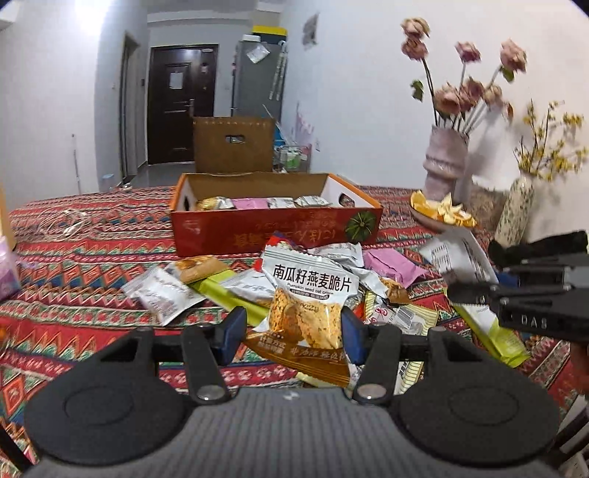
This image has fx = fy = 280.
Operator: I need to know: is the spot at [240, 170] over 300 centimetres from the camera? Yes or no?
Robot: No.
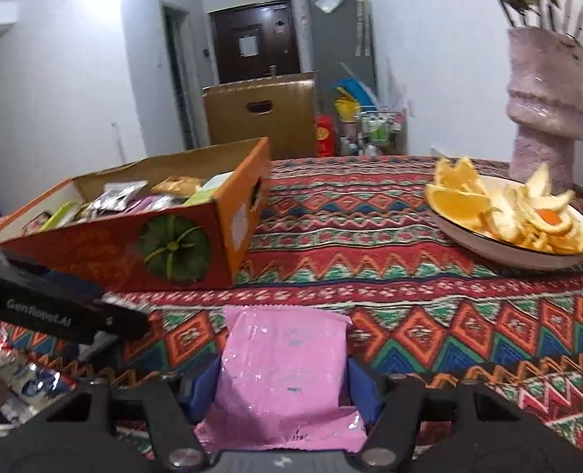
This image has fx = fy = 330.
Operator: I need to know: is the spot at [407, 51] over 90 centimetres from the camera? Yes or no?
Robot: Yes.
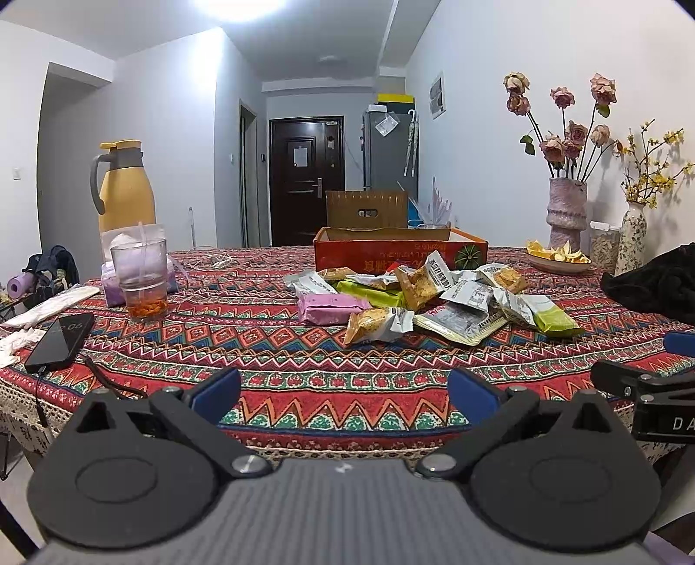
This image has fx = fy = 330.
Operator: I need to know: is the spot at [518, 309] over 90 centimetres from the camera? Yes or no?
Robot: No.
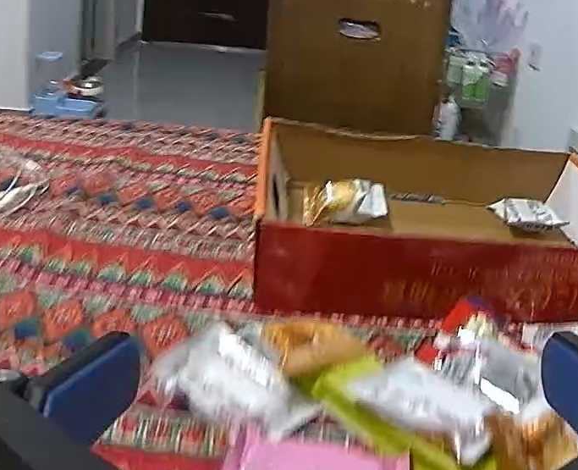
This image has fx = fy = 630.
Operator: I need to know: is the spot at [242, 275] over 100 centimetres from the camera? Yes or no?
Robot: No.
